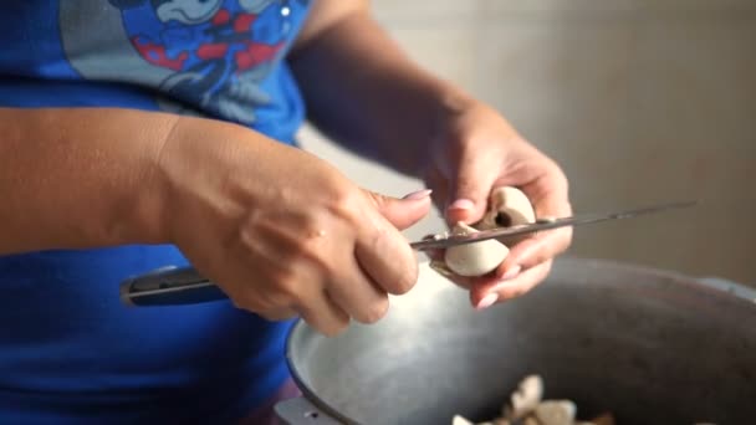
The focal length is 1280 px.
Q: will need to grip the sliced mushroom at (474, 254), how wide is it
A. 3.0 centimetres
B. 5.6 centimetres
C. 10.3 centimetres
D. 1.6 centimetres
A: A
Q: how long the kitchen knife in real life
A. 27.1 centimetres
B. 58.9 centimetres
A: A
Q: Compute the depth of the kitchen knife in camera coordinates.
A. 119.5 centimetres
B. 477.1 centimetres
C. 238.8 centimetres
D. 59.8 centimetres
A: D
